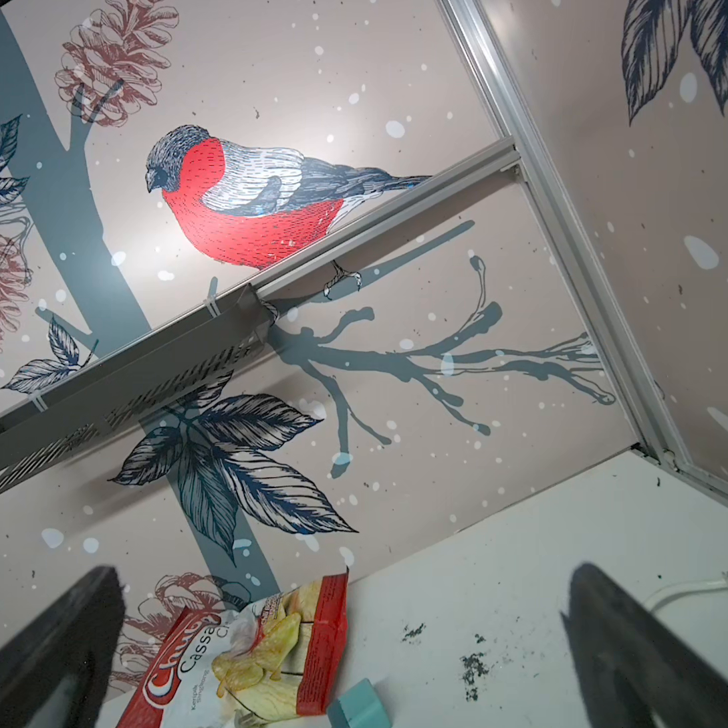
Prompt: the 3d offset from hand to the teal plug in hand frame
Round it. Spell it out.
Response: right: two centimetres, down: thirty-seven centimetres, forward: fifteen centimetres

